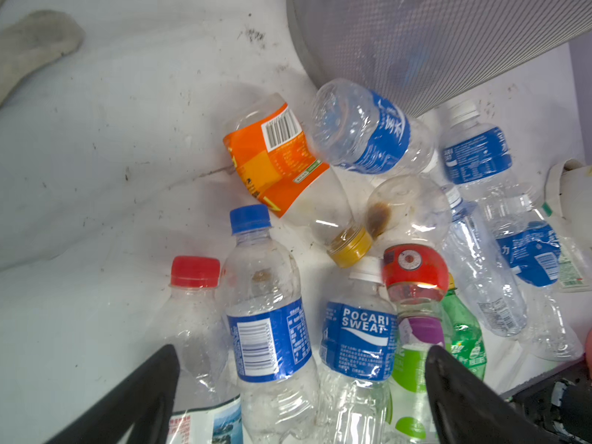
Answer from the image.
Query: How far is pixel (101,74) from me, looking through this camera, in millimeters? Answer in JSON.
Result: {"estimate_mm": 195}
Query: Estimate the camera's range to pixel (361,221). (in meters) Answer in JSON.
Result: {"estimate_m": 0.273}
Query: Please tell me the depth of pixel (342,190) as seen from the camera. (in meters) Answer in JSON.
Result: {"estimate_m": 0.223}
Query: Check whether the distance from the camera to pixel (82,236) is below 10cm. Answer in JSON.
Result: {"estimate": false}
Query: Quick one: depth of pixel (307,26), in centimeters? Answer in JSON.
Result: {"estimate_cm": 23.5}
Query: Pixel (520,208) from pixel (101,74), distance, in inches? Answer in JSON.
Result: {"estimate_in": 17.7}
